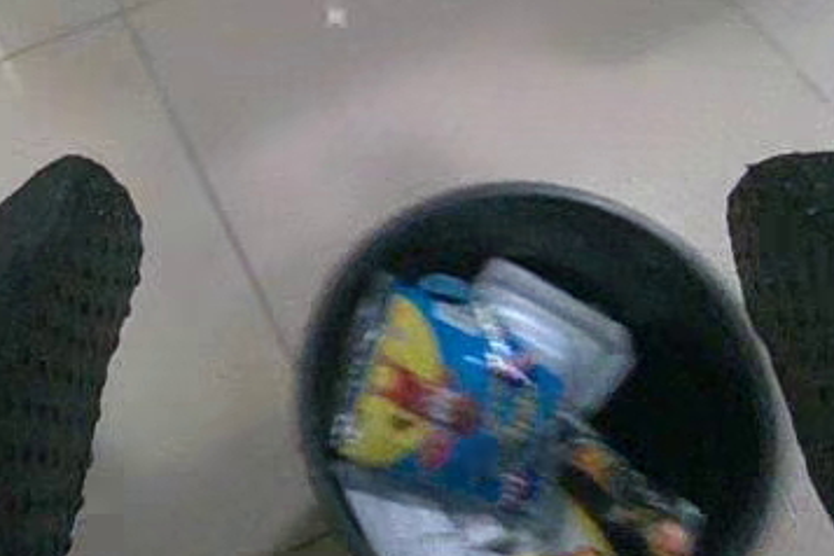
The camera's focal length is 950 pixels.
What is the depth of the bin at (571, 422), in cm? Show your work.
Actual size ≈ 23.7 cm
Endpoints: (300, 422), (769, 422)
Size in the image = 769 - 300 = 469 px
Distance = focal length · actual size / size in the image = 950 · 23.7 / 469 = 48.0 cm
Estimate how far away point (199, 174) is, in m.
0.849
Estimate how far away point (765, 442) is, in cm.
47.3
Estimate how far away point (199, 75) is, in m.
0.904
